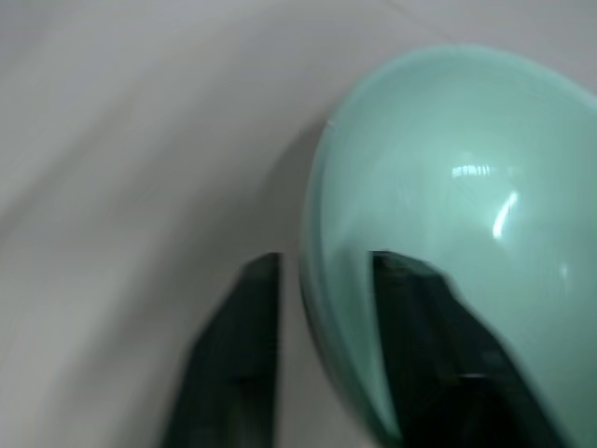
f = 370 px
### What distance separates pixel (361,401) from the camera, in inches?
3.1 in

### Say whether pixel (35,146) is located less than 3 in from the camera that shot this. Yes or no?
no

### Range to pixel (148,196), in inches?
5.0 in

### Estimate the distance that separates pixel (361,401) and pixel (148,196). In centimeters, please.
9.3 cm

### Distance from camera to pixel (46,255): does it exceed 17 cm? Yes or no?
no

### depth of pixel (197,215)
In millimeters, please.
128 mm

